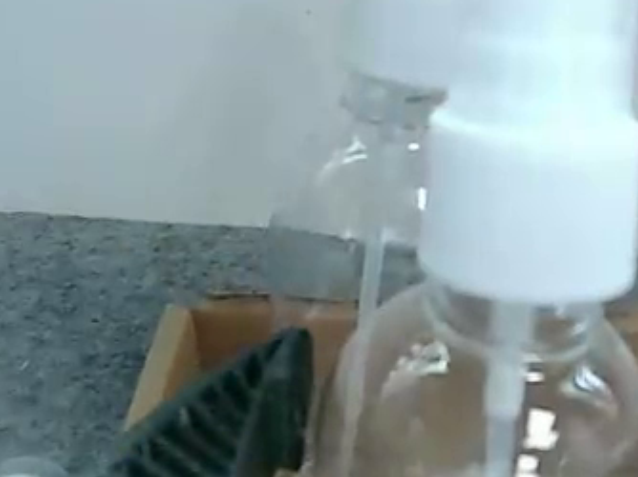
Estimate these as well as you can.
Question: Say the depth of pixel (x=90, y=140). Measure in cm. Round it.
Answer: 29 cm

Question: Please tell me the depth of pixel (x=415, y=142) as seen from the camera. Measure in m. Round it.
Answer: 0.13 m

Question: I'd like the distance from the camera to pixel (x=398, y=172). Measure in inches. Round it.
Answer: 5 in

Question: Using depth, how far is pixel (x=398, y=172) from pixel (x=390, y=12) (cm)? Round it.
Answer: 3 cm

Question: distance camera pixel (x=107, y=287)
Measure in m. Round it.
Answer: 0.27 m

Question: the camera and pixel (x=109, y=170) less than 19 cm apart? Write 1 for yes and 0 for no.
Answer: 0

